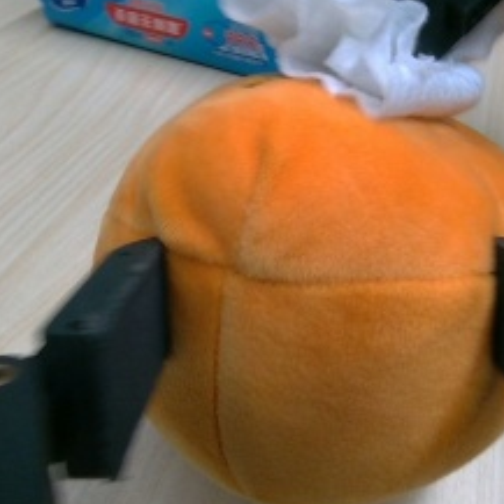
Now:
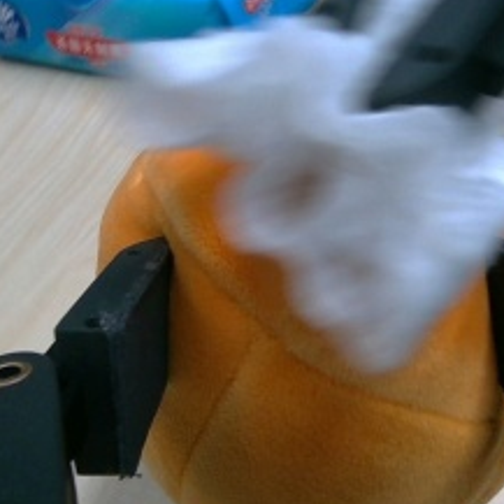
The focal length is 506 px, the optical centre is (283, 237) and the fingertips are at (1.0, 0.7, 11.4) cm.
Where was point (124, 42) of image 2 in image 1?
[184, 21]
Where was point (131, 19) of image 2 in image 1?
out of view
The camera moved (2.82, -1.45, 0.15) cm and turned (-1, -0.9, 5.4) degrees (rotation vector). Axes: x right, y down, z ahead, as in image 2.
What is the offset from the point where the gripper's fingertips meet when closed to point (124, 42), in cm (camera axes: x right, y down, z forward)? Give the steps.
In image 1: (184, 21)
Lens distortion: small
With the camera's turn undone = (184, 21) rotated by (1, 0.9, -5.4) degrees = (171, 21)
Shift in x = 171 − 124 = 47 px
Pixels from centre = 171 − 283 = -112 px
Depth = (focal length × move right − pixels from centre × move ahead) / shift = (506 × 2.82 − (-112) × 0.15) / 47 = (1426.92 − (-16.8)) / 47 = 1443.72 / 47 = 30.7 cm
Right of the camera = (x − centre x) × depth / focal length = (124 − 283) × 30.7 / 506 = -9.6 cm
Down from the camera = (y − centre y) × depth / focal length = (42 − 237) × 30.7 / 506 = -11.8 cm
From the fingertips = (right, down, depth) − fingertips = (-9.6, -11.8, 30.7) − (1.0, 0.7, 11.4) = (-10.6, -12.5, 19.3) cm
Between the fingers? no
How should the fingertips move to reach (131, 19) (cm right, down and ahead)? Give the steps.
In image 1: out of view, so can't triangulate
Depth by eye ≈ 29.6 cm
Right of the camera = (x − centre x) × depth / focal length = (131 − 283) × 29.6 / 506 = -8.9 cm
Down from the camera = (y − centre y) × depth / focal length = (19 − 237) × 29.6 / 506 = -12.8 cm
From the fingertips = (right, down, depth) − fingertips = (-8.9, -12.8, 29.6) − (1.0, 0.7, 11.4) = (-9.9, -13.5, 18.2) cm
Between the fingers? no
